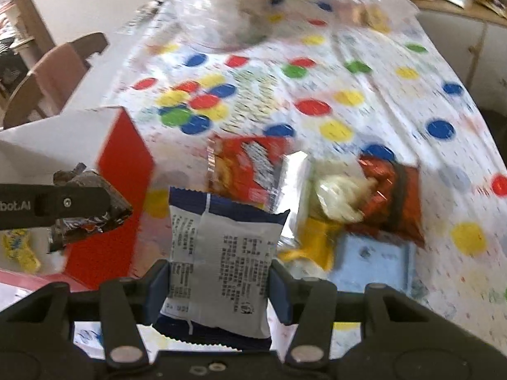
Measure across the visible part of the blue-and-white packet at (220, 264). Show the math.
Real span ~ 6.0 cm
Edge pixels: (211, 327), (230, 200)
Span in pixels = sqrt((230 - 211)**2 + (327 - 200)**2) = 128 px
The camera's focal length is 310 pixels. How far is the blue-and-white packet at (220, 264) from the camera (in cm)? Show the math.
Depth = focal length * real span / span in pixels = 310 * 6.0 / 128 = 14.5 cm
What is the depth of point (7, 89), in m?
2.586
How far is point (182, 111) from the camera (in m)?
0.480
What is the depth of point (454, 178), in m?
0.310
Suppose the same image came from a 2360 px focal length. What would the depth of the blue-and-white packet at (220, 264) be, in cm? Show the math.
Depth = focal length * real span / span in pixels = 2360 * 6.0 / 128 = 110.6 cm
